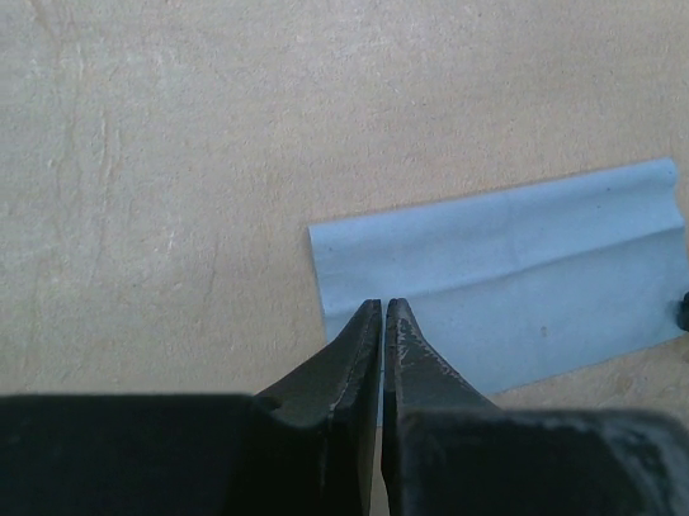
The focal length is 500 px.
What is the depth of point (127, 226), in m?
0.146
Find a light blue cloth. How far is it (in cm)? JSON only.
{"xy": [531, 283], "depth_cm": 17.3}
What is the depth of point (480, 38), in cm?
17.5
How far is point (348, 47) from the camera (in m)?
0.164
